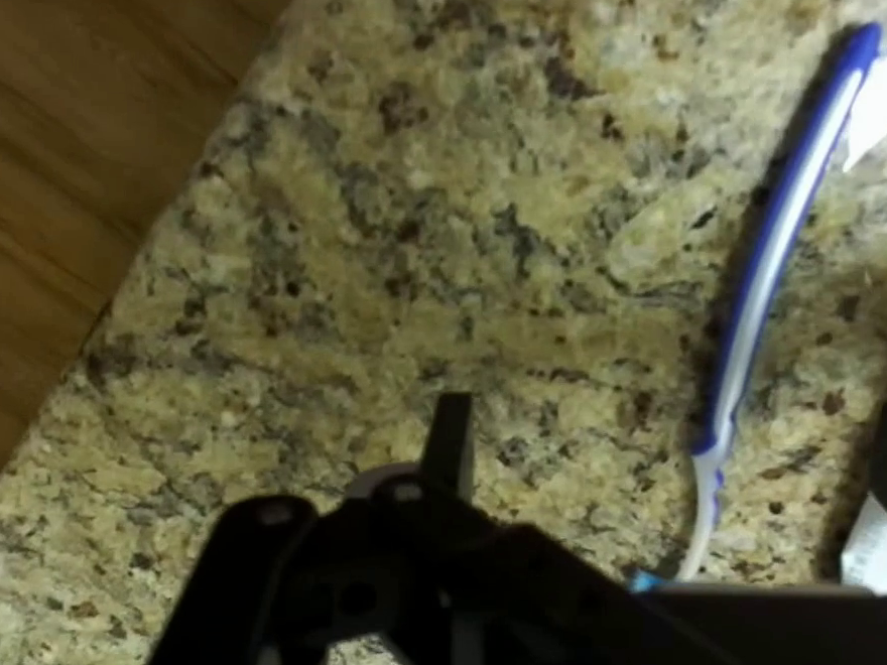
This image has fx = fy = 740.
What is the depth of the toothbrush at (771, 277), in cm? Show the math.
Real span ≈ 12.8 cm
Edge pixels: (696, 498), (857, 30)
Span in pixels = √((857 − 696)² + (498 − 30)²) = 495 px
Depth = focal length × real span ÷ span in pixels = 740 × 12.8 ÷ 495 = 19.1 cm
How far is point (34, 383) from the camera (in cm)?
138.9
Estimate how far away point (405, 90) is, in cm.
18.3
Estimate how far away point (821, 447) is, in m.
0.213
